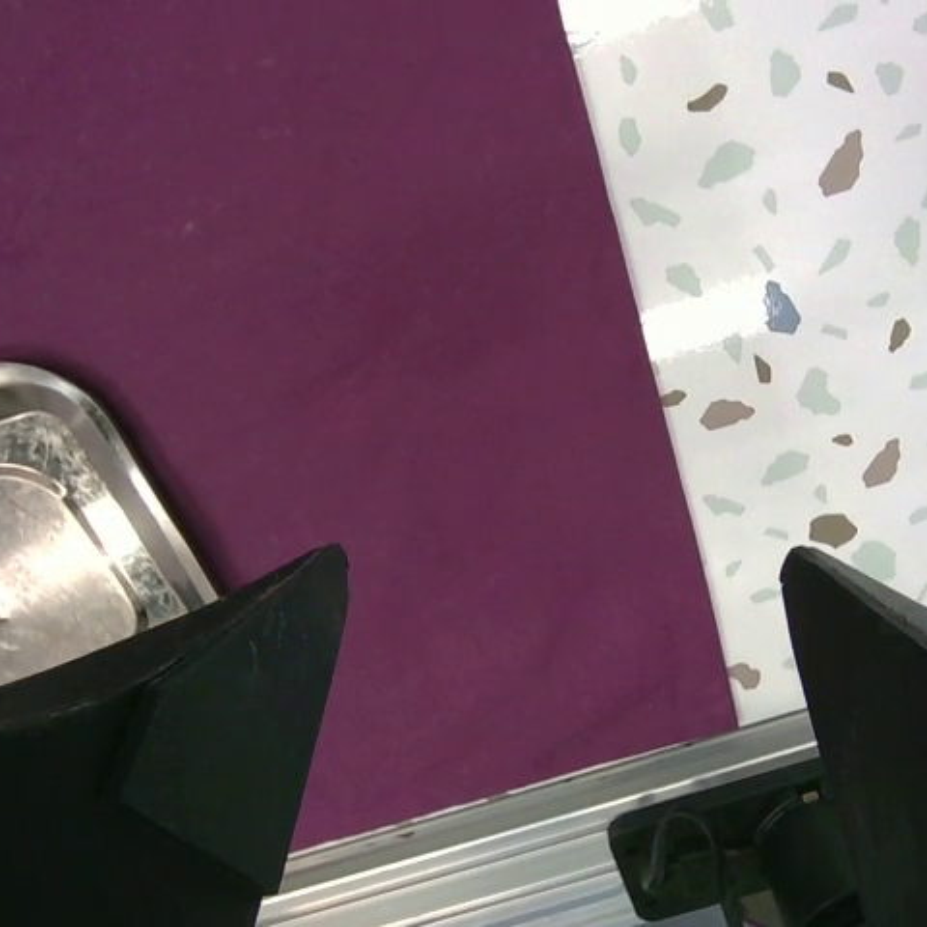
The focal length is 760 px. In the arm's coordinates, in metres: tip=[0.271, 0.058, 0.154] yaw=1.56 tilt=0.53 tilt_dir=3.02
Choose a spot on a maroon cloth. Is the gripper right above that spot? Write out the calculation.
Maroon cloth: at (309, 232)
Going straight down, the gripper lands at: (542, 392)
Error right in the image ≈ -0.078 m
Error up in the image ≈ 0.057 m
Image right, in the arm's axes = (cos(yaw), sin(yaw)) = (cos(1.56), sin(1.56)) = (0.011, 1.000)
Image up, in the arm's axes = (-sin(yaw), cos(yaw)) = (-1.000, 0.011)
Move = error right * image right + error up * image up = -0.078 * (0.011, 1.000) + 0.057 * (-1.000, 0.011) = (-0.058, -0.077) m
New position = tip + move = (0.271, 0.058) + (-0.058, -0.077) = (0.213, -0.019) m
Distance to move = sqrt((-0.058)^2 + (-0.077)^2) = 0.096 m
Lined up (within 0.02 m)? 0.096 >= 0.02, so no
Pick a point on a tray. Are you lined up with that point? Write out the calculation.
Tray: at (64, 559)
Going straight down, the gripper lands at: (542, 392)
Error right in the image ≈ -0.185 m
Error up in the image ≈ -0.063 m
Image right, in the arm's axes = (cos(yaw), sin(yaw)) = (cos(1.56), sin(1.56)) = (0.011, 1.000)
Image up, in the arm's axes = (-sin(yaw), cos(yaw)) = (-1.000, 0.011)
Move = error right * image right + error up * image up = -0.185 * (0.011, 1.000) + (-0.063) * (-1.000, 0.011) = (0.061, -0.186) m
New position = tip + move = (0.271, 0.058) + (0.061, -0.186) = (0.332, -0.128) m
Distance to move = sqrt(0.061^2 + (-0.186)^2) = 0.196 m
Lined up (within 0.02 m)? 0.196 >= 0.02, so no
